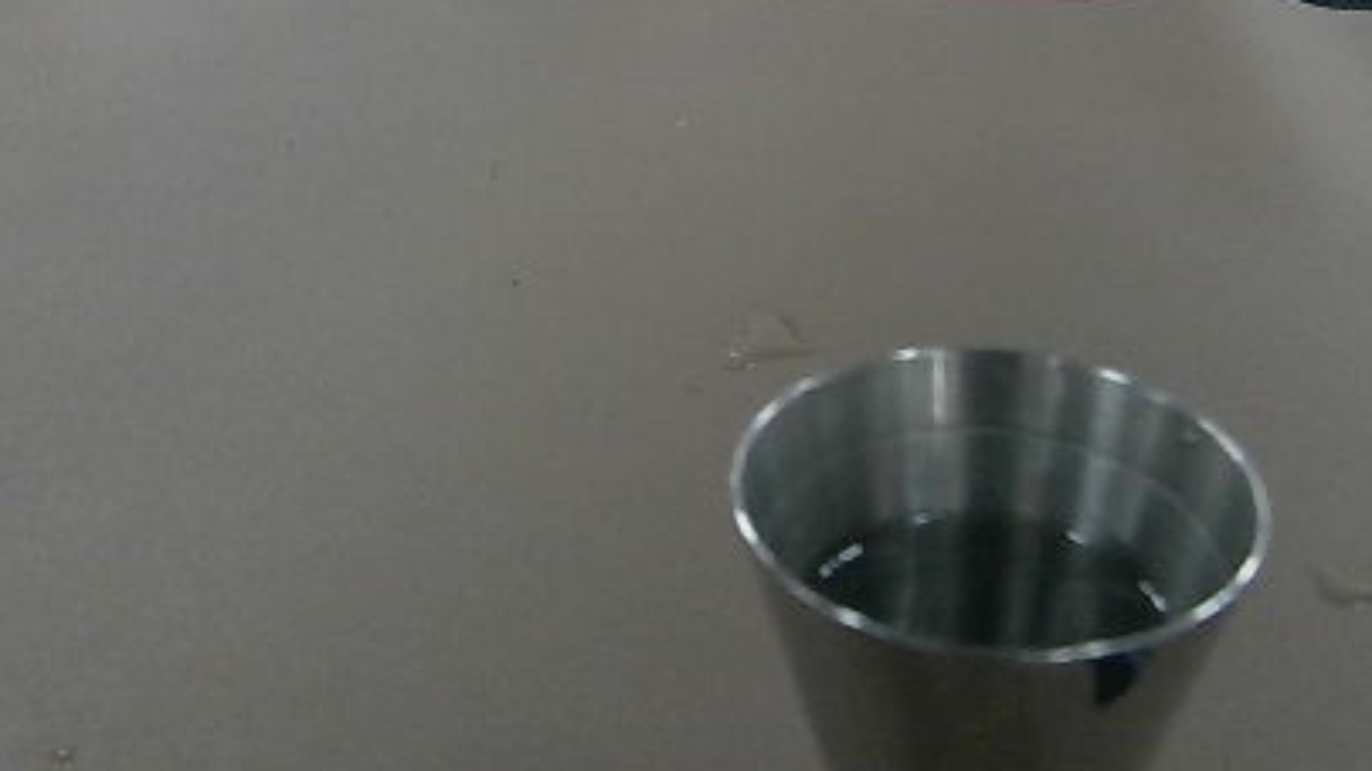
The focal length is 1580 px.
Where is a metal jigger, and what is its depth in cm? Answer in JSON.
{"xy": [989, 697], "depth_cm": 12.2}
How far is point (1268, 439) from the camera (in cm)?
36.4
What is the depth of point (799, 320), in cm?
42.2
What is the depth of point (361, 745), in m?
0.275
